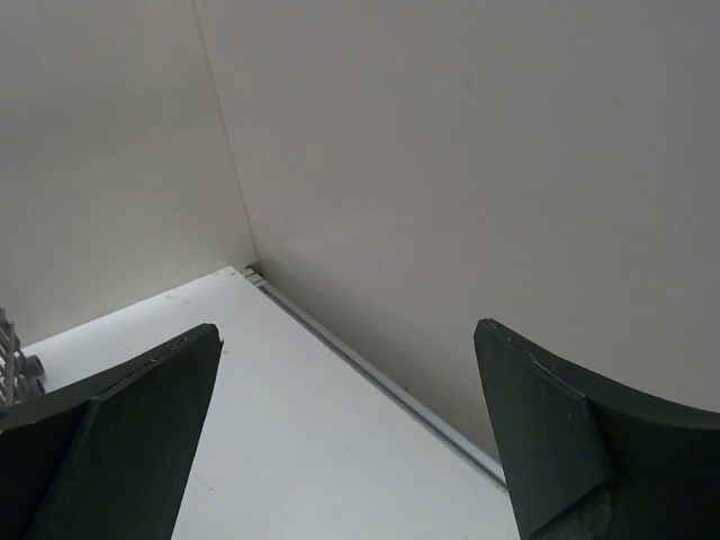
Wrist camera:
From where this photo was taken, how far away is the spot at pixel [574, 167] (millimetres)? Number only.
262
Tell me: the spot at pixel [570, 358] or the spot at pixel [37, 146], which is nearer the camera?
spot at pixel [570, 358]
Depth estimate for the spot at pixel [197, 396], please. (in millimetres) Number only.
129
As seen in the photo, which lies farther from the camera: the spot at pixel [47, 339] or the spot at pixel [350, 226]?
spot at pixel [47, 339]
